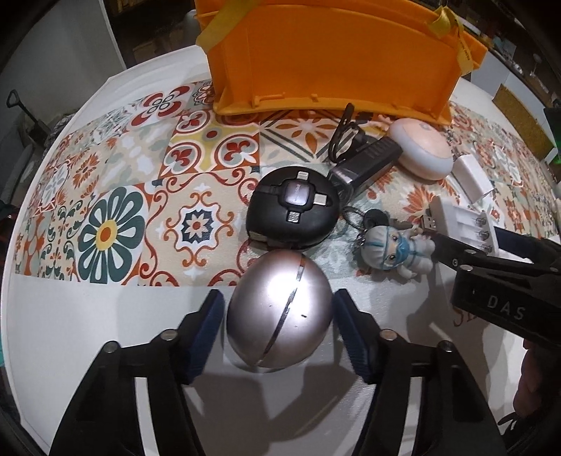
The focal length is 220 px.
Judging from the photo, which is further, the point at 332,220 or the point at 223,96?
the point at 223,96

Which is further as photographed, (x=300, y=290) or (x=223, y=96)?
(x=223, y=96)

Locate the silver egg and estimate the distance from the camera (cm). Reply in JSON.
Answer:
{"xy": [278, 312], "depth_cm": 9.5}

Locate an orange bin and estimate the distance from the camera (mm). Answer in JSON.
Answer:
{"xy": [332, 59], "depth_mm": 139}

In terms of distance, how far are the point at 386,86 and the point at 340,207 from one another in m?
0.157

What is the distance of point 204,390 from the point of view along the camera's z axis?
4.01 inches

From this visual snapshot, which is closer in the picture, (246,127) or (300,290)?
(300,290)

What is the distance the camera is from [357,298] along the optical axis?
124 millimetres

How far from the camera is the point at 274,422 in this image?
0.094 meters

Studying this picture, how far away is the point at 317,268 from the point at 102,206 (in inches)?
7.95

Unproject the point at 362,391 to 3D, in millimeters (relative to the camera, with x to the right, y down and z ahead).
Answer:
(52, 93, 100)

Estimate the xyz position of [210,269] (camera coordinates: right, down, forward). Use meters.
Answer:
(-0.043, 0.020, 0.132)

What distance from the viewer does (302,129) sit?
0.183 m

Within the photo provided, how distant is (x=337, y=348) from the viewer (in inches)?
4.42

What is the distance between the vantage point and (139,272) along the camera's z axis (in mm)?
132

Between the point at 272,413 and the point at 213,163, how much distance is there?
187mm

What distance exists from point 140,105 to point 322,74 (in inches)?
10.49

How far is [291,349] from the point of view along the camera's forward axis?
0.306ft

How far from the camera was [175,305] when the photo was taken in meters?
0.123
